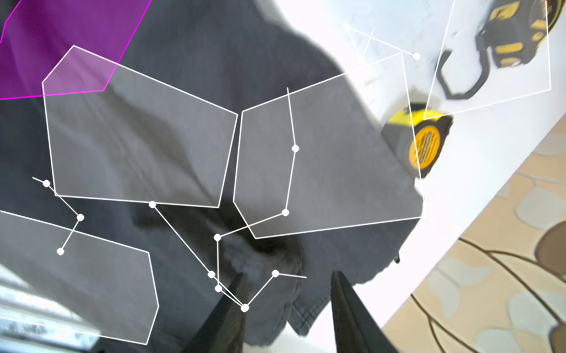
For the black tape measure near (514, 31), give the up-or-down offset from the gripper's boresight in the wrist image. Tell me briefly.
Target offset 4.6 in up.
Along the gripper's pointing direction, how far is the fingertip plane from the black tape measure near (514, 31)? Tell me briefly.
6.9 in or so.
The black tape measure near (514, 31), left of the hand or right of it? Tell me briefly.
It's right for the black tape measure near (514, 31).
